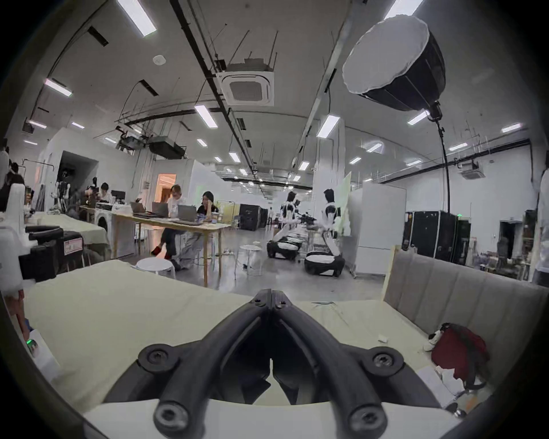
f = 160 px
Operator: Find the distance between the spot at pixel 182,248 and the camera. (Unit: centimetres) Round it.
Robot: 215cm
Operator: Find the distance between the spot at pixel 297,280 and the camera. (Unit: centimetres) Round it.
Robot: 239cm
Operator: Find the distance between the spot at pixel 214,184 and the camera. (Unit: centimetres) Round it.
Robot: 826cm
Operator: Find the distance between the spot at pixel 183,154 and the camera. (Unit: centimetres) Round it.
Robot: 617cm
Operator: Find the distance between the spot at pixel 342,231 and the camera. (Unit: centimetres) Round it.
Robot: 321cm
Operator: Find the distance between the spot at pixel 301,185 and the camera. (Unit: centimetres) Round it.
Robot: 826cm
